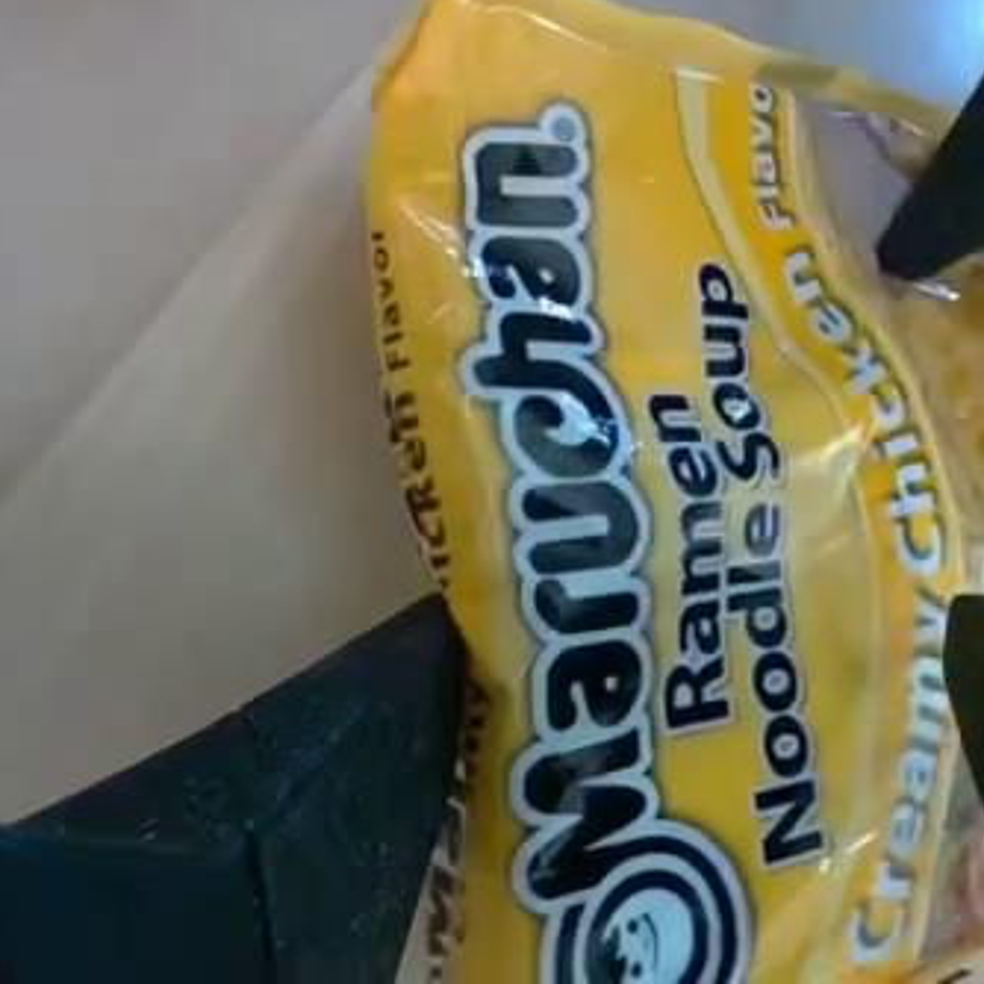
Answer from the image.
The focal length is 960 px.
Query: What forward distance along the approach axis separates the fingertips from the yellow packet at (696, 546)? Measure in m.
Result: The yellow packet at (696, 546) lies ahead of the gripper tips, along the gripper axis, by 0.006 metres.
